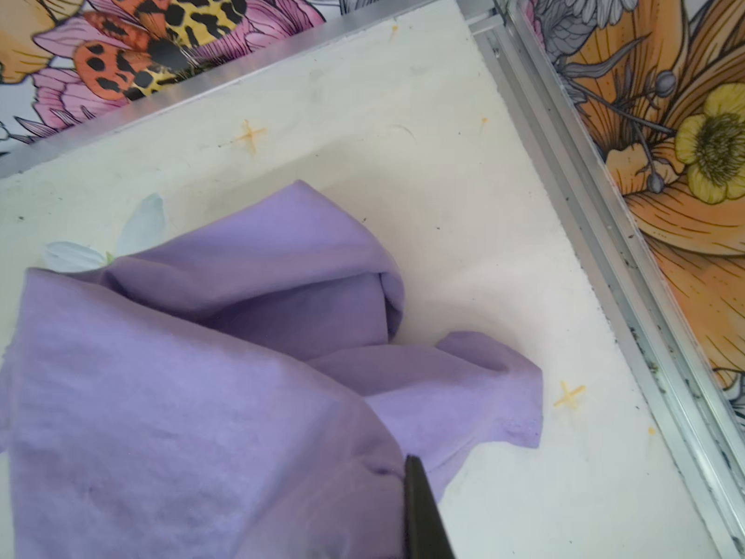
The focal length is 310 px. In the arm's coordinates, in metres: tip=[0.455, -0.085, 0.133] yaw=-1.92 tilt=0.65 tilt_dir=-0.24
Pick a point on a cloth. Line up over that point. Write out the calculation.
Cloth: pixel (206, 412)
Where the gripper would land: (409, 427)
Offset right in the image ≈ -0.082 m
Offset up in the image ≈ 0.013 m
Image right, in the arm's axes = (cos(yaw), sin(yaw)) = (cos(-1.92), sin(-1.92)) = (-0.342, -0.940)
Image up, in the arm's axes = (-sin(yaw), cos(yaw)) = (0.940, -0.342)
Move = offset right × image right + offset up × image up = -0.082 × (-0.342, -0.940) + 0.013 × (0.940, -0.342) = (0.040, 0.073) m
New position = tip + move = (0.455, -0.085) + (0.040, 0.073) = (0.495, -0.012) m
Distance to move = √(0.040² + 0.073²) = 0.083 m
Already lined up (within 0.02 m)? 0.083 ≥ 0.02, so no
